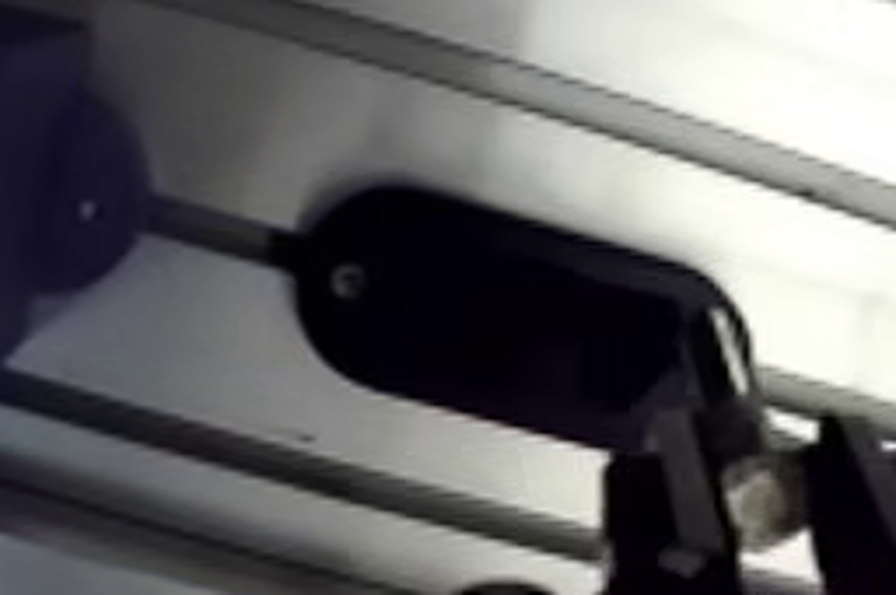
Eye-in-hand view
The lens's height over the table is 29.2 cm.
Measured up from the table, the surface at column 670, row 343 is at 1.8 cm.
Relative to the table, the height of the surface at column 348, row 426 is 0.0 cm.
